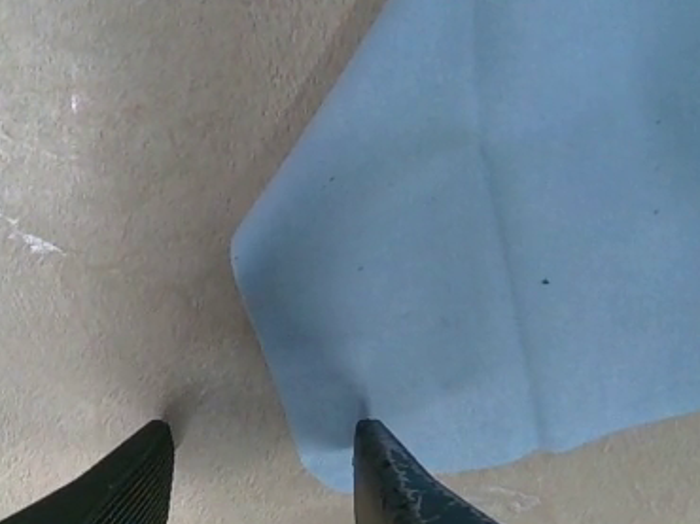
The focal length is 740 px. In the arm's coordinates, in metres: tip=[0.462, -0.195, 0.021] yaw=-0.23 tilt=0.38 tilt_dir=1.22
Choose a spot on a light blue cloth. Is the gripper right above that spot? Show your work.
Light blue cloth: at (566, 212)
Going straight down, the gripper lands at: (264, 426)
Offset right in the image ≈ 0.055 m
Offset up in the image ≈ 0.047 m
Image right, in the arm's axes = (cos(yaw), sin(yaw)) = (cos(-0.23), sin(-0.23)) = (0.974, -0.228)
Image up, in the arm's axes = (-sin(yaw), cos(yaw)) = (0.228, 0.974)
Move = offset right × image right + offset up × image up = 0.055 × (0.974, -0.228) + 0.047 × (0.228, 0.974) = (0.064, 0.033) m
New position = tip + move = (0.462, -0.195) + (0.064, 0.033) = (0.526, -0.162) m
Length of the move = √(0.064² + 0.033²) = 0.072 m
Lined up (within 0.02 m)? 0.072 ≥ 0.02, so no
